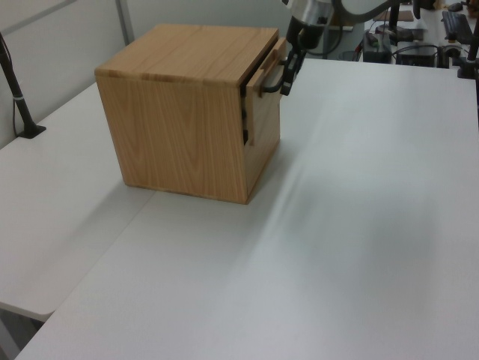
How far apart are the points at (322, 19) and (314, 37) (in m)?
0.043
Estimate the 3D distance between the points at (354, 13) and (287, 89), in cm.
27.8
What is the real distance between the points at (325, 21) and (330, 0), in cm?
4.0
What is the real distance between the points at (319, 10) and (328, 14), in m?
0.024
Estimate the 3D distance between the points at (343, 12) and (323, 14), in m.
0.103
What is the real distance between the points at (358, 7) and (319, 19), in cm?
13.7
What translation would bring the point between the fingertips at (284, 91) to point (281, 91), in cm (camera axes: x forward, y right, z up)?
-0.6, -0.8, -0.1
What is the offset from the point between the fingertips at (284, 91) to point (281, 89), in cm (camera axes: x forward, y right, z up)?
-1.7, -0.9, 0.2
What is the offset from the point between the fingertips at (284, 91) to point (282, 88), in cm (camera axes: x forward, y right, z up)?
-1.8, -0.7, 0.3
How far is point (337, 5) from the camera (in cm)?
83.4
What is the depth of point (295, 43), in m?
0.977
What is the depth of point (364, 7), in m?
0.806
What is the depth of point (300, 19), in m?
0.955
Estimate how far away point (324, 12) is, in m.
0.927
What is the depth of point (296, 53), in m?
0.988
